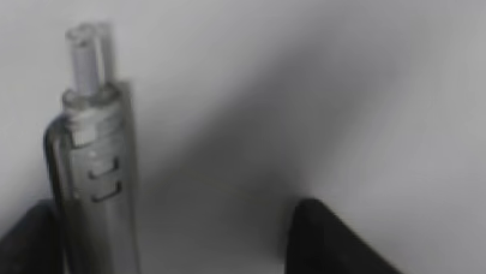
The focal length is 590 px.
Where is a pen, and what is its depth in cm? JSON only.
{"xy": [103, 258], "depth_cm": 11.3}
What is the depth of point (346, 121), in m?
0.110
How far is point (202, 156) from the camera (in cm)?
11.4
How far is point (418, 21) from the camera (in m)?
0.101
